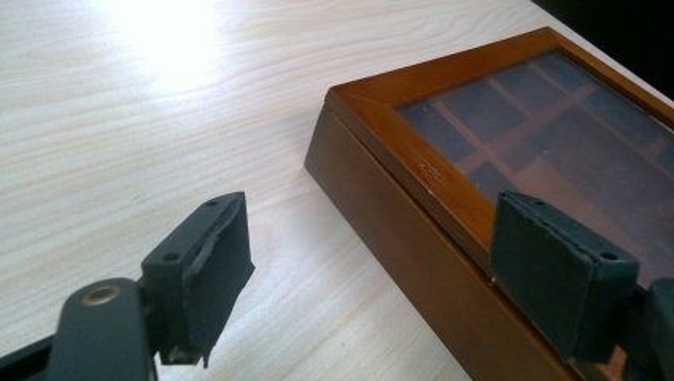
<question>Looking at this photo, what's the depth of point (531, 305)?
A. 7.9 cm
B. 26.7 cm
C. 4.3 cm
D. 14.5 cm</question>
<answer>A</answer>
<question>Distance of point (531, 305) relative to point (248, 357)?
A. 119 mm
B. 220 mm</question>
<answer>A</answer>
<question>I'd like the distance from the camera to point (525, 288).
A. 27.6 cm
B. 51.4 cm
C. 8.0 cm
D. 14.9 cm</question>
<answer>C</answer>
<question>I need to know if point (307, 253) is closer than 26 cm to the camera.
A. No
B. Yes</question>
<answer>B</answer>
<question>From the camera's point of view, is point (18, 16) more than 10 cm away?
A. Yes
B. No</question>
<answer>A</answer>
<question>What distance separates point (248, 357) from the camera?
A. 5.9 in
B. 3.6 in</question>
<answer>A</answer>
